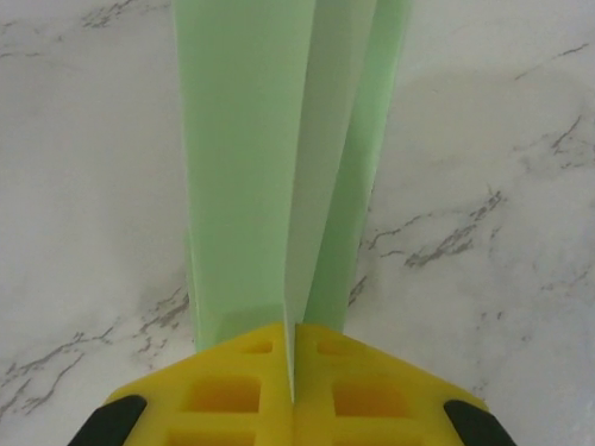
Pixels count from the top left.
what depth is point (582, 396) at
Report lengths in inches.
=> 3.9 inches
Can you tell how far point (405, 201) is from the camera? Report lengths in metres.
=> 0.110 metres
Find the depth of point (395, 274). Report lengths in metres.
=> 0.104 metres
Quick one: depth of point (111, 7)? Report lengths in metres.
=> 0.124 metres
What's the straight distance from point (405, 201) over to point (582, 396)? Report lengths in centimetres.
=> 5.4 centimetres
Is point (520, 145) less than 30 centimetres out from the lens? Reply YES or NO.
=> YES
